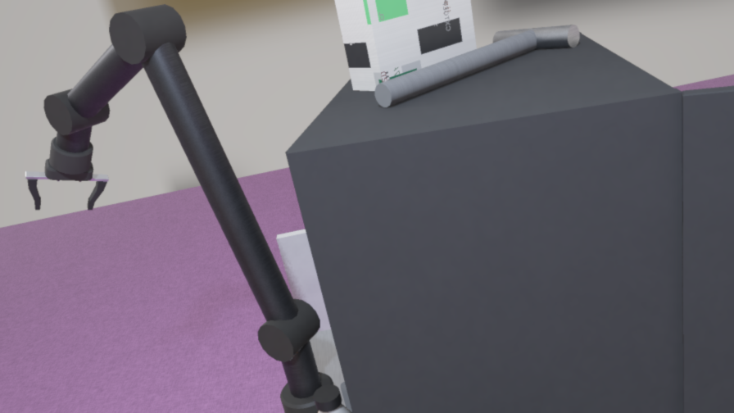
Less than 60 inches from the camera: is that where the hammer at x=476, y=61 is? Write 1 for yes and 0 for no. 1
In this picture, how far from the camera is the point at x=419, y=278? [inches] 21.0 inches
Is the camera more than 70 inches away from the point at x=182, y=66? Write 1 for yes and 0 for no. 0
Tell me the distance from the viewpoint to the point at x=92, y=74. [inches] 33.2 inches
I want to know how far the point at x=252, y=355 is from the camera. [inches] 102.3 inches
